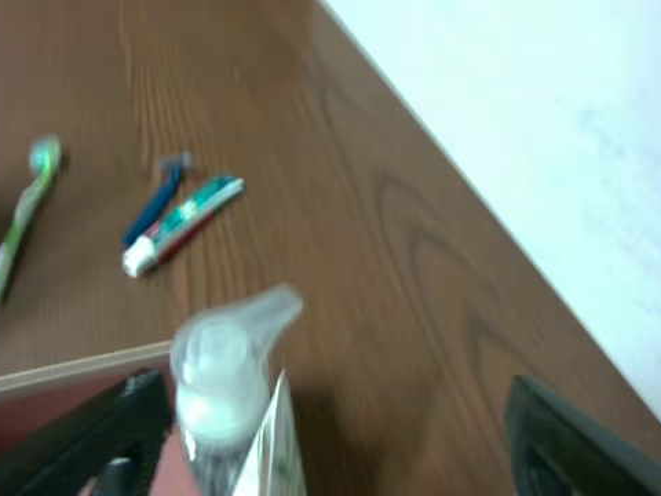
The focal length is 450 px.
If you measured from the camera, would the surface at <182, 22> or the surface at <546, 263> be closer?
surface at <546, 263>
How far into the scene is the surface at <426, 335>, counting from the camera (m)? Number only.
0.383
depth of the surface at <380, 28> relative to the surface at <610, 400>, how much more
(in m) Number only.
0.277
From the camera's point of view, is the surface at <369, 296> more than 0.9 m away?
No.
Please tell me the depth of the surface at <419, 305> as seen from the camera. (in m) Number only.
0.402
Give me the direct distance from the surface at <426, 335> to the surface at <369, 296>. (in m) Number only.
0.059
